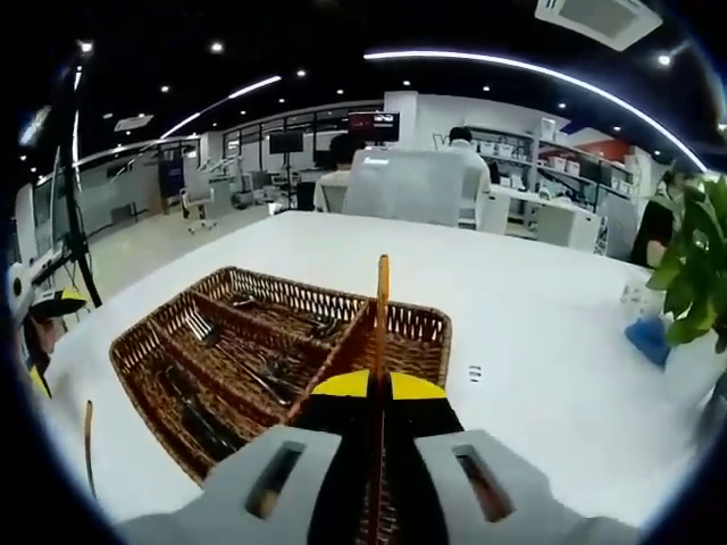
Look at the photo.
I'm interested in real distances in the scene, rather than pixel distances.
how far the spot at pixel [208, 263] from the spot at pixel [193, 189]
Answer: 405.3 centimetres
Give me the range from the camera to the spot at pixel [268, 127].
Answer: 452.5 centimetres
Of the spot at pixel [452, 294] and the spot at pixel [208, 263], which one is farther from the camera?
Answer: the spot at pixel [208, 263]
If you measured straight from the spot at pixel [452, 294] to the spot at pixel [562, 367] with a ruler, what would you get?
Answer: 21.5 centimetres
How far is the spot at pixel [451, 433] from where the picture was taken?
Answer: 6.2 centimetres
